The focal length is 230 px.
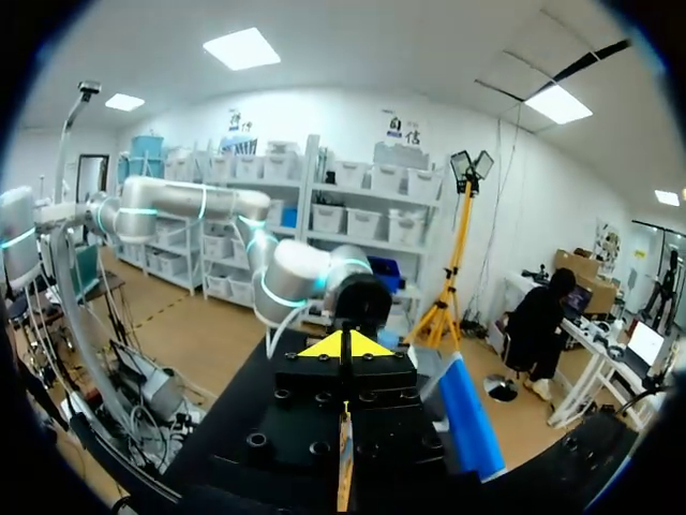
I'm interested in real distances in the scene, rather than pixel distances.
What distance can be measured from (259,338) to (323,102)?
8.380 feet

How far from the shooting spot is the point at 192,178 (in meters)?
1.968

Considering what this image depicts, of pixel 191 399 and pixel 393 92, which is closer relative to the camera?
pixel 191 399

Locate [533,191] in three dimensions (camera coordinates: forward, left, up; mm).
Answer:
(2067, -2341, 742)

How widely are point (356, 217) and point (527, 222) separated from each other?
2200mm

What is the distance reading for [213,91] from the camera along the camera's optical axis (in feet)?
6.979

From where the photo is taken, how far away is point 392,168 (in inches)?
70.75

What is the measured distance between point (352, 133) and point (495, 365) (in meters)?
2.845

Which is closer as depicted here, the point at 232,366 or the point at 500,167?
the point at 232,366

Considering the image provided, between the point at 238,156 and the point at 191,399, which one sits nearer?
the point at 191,399

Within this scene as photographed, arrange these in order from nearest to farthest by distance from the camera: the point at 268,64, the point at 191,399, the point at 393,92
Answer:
the point at 191,399, the point at 268,64, the point at 393,92

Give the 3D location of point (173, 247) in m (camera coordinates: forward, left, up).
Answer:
(2.259, 2.223, 0.040)

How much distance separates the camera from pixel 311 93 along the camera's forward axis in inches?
84.91

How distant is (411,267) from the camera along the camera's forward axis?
2.445 metres

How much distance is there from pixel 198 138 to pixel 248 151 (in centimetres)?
98.4

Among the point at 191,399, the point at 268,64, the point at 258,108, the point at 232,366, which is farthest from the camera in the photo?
the point at 258,108

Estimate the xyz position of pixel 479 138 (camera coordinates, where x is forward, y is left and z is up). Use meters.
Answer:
(2.050, -1.518, 1.281)

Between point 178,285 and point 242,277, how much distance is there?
1.144m

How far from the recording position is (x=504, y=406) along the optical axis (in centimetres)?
114.6

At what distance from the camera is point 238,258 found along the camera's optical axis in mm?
2130

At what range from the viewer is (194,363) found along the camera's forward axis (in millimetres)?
1313

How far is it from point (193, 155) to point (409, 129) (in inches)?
93.80

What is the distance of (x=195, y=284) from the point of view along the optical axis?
2.336 meters
